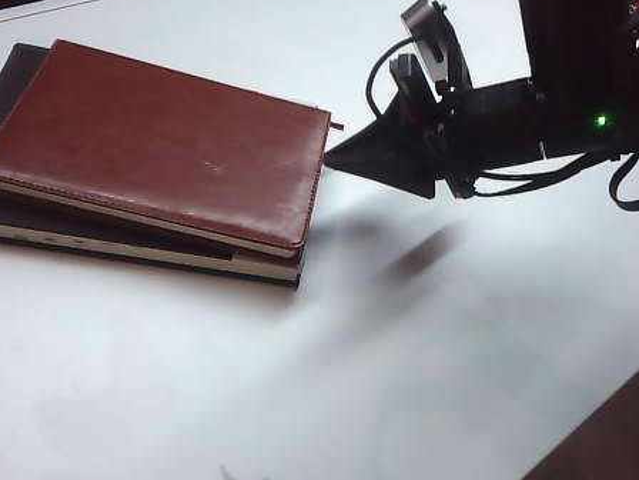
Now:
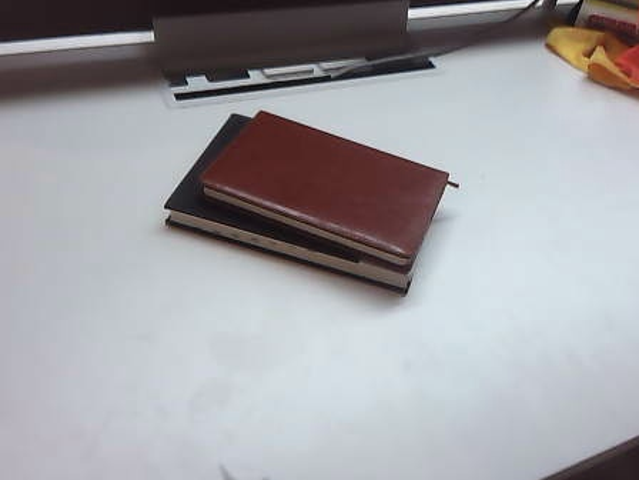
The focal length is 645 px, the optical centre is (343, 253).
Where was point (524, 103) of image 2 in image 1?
out of view
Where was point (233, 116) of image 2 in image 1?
[17, 48]
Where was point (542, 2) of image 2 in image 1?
out of view
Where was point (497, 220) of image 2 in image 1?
hidden
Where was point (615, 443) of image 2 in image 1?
[557, 441]
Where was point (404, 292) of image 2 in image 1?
[295, 284]
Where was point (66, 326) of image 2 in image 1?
out of view
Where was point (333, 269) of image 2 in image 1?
[196, 266]
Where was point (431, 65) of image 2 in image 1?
out of view
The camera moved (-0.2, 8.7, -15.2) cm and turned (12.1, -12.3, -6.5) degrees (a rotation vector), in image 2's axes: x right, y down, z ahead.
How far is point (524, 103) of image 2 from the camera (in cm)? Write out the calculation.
Match in image 1: out of view, so can't triangulate
Depth by eye ≈ 89.3 cm
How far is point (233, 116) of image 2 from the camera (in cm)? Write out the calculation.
Match in image 1: (17, 48)
Lens distortion: small
Without the rotation = (17, 48) rotated by (-12.1, 12.3, 6.5) degrees = (201, 176)
Disparity in y = 176 - 116 = 60 px
Pixels from centre = 176 - 253 = -77 px
Depth = (focal length * move down - pixels from centre * move ahead) / disparity = (645 * 8.7 - (-77) * (-15.2)) / 60 = (5611.5 - 1170.4) / 60 = 4441.1 / 60 = 74.0 cm
